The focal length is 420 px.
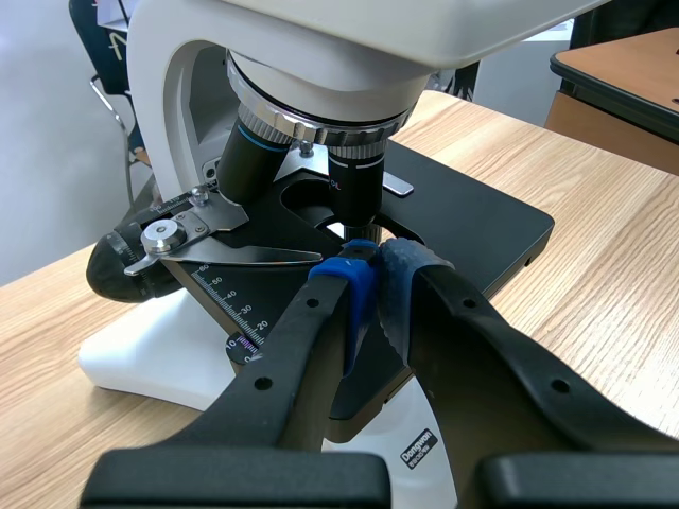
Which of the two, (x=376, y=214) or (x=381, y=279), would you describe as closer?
(x=381, y=279)

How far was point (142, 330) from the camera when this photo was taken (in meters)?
0.304

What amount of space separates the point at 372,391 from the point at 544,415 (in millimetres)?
74

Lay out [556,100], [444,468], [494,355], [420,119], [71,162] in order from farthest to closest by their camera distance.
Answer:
[71,162] > [556,100] > [420,119] > [444,468] > [494,355]

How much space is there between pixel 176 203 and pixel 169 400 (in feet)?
0.576

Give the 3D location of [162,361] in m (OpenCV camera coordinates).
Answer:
(-0.126, 0.069, 0.290)

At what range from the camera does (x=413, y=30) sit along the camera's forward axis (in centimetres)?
7.3

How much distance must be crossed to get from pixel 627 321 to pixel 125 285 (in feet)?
1.336

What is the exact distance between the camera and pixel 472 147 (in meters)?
0.594

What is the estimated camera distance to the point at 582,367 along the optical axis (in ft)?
1.120

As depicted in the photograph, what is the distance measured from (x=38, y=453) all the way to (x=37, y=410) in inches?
1.44

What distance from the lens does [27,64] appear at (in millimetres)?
1100

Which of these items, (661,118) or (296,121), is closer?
(296,121)

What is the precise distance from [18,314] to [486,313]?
0.456 m

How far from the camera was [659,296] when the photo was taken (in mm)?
393

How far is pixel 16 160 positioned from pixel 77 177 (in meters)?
0.165

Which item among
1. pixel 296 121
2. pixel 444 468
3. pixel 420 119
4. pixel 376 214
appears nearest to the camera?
pixel 296 121

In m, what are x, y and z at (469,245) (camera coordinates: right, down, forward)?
(0.053, -0.007, 0.176)

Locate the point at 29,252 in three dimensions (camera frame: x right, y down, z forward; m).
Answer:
(-0.951, -0.027, 1.250)

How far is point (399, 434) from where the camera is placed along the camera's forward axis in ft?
0.800

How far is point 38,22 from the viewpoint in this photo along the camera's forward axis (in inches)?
42.83

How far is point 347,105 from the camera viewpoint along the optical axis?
12.2 centimetres

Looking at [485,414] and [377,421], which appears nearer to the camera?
[485,414]
